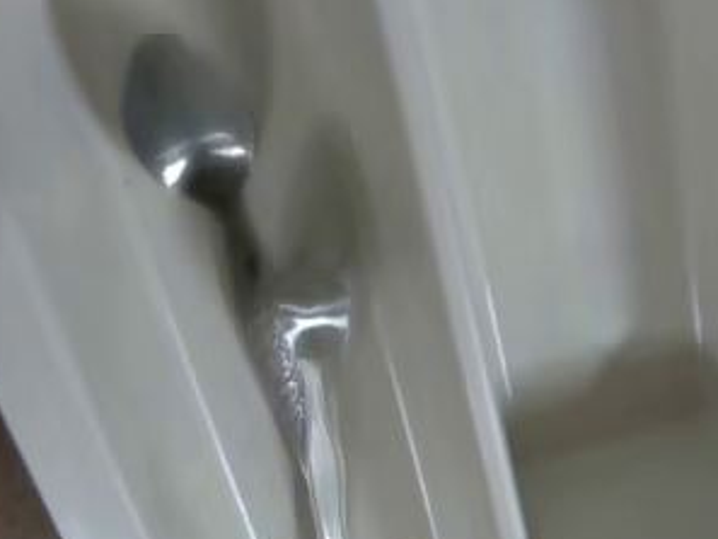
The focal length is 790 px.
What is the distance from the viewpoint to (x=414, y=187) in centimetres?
19.6

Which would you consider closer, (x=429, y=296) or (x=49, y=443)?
(x=49, y=443)

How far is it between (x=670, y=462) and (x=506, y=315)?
6.0 cm

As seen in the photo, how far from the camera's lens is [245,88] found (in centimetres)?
18.5

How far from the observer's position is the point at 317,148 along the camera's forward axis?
0.625ft

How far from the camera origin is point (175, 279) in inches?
7.76

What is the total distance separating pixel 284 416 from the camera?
0.211 meters

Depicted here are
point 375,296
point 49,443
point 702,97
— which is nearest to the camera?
point 49,443

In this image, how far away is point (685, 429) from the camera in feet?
0.709

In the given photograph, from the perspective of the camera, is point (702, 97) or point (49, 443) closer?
point (49, 443)

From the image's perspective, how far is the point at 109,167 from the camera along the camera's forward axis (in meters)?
0.188

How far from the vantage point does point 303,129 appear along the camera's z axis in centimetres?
18.9

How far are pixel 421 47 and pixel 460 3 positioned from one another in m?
0.013

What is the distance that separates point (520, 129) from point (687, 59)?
40mm

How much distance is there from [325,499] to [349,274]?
0.221ft

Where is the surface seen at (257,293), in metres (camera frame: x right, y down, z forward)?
(-0.026, 0.006, 0.199)

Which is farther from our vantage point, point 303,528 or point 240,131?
point 303,528

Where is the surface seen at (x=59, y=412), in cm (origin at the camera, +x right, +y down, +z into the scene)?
(-6.0, 2.9, 15.6)

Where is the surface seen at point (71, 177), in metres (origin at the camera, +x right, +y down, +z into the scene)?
(-0.068, -0.022, 0.188)

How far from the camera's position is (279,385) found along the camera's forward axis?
0.680 ft

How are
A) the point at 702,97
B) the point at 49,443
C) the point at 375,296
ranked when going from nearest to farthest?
the point at 49,443
the point at 702,97
the point at 375,296

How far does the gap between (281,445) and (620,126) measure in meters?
0.121

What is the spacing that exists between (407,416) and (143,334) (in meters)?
0.073
